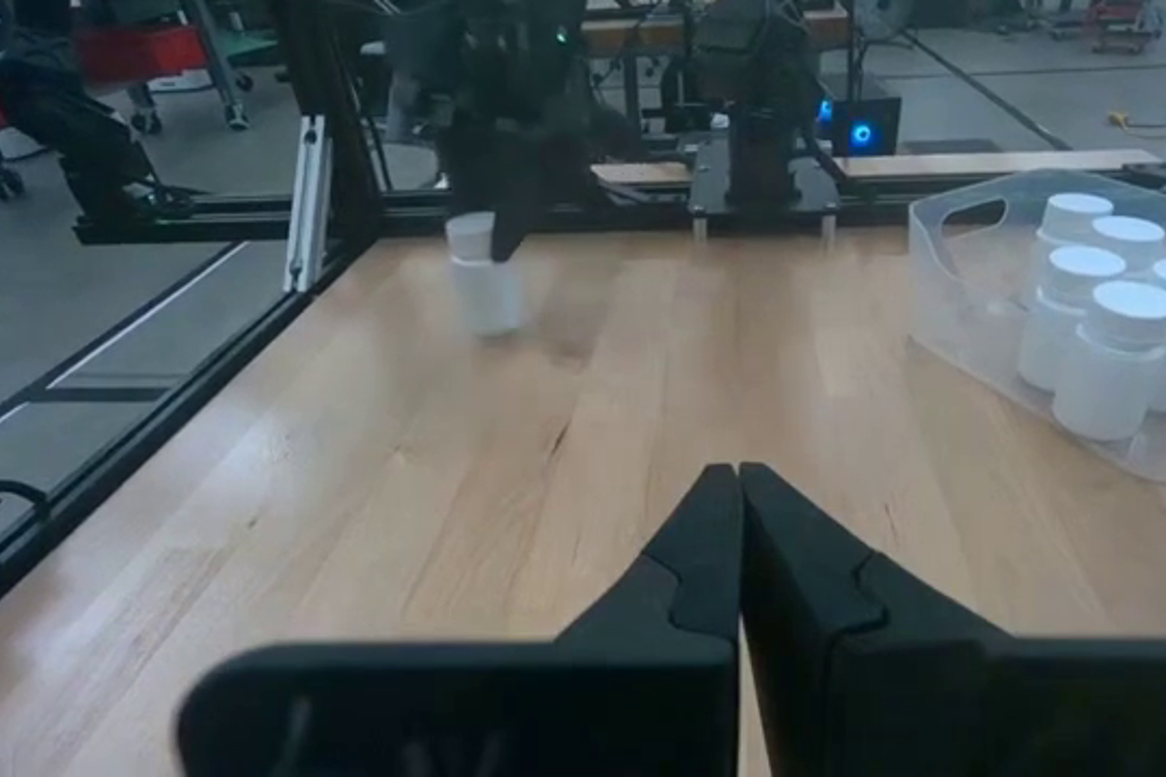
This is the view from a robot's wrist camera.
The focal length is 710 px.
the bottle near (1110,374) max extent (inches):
3.1
